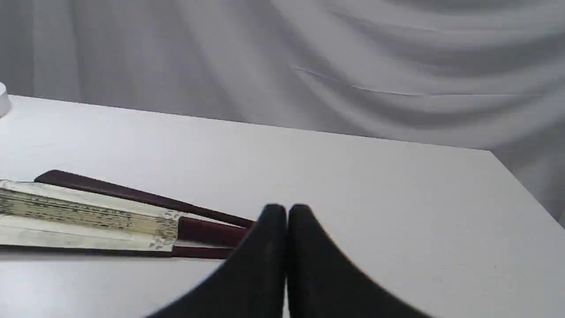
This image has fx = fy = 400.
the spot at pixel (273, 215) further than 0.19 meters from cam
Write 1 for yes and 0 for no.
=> 0
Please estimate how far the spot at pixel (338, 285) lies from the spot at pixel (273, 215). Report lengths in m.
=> 0.04 meters.
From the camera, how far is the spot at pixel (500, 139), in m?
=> 1.51 meters.
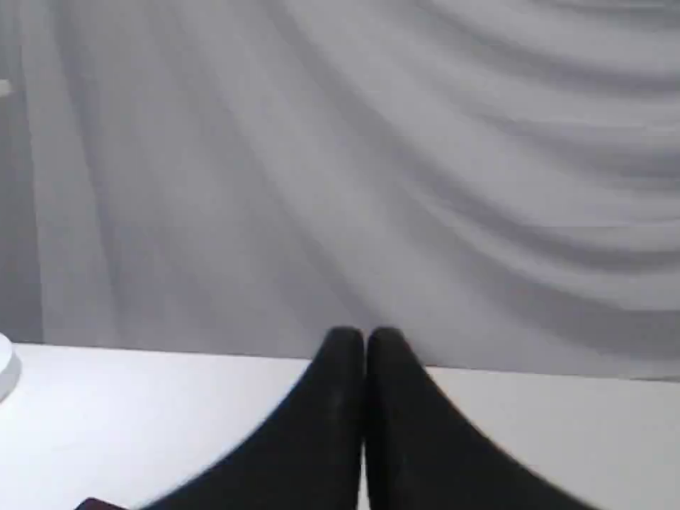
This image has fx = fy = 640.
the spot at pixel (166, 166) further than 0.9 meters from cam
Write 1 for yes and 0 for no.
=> 1
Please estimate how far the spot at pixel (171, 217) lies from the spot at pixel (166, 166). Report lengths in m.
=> 0.13 meters.
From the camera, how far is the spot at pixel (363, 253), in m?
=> 1.51 meters.
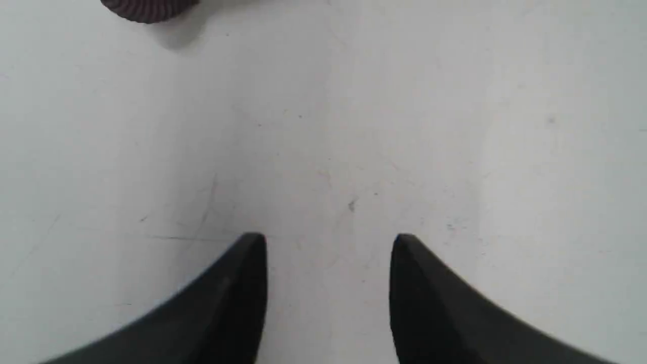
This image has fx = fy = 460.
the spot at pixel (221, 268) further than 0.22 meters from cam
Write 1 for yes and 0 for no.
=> 0
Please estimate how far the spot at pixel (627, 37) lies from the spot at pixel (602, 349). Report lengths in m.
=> 0.14 meters.
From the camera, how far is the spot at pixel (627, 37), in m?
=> 0.21 meters.
